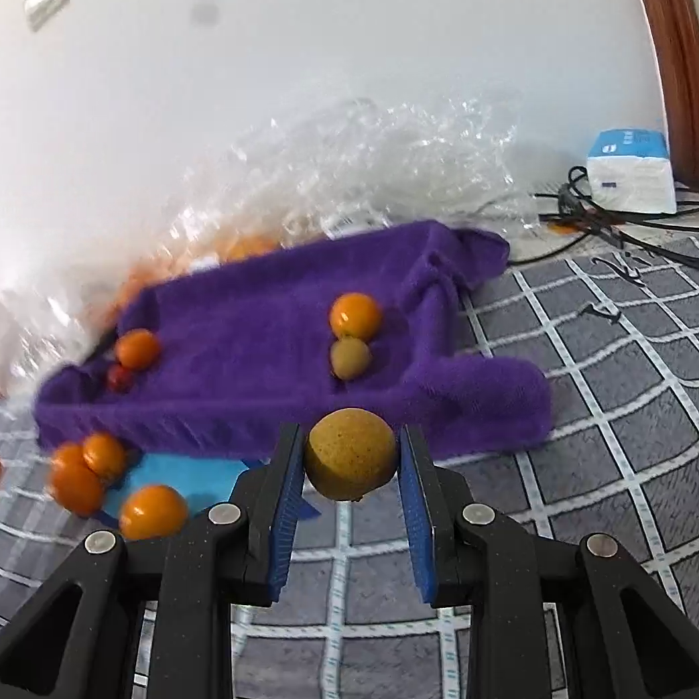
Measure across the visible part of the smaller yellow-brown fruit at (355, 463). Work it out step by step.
True size ≈ 2.5 cm
Edge pixels: (326, 415), (372, 490)
Apparent size = √((372 - 326)² + (490 - 415)²) = 88 px
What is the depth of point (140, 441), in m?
0.24
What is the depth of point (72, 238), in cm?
56.0
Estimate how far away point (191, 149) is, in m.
0.48
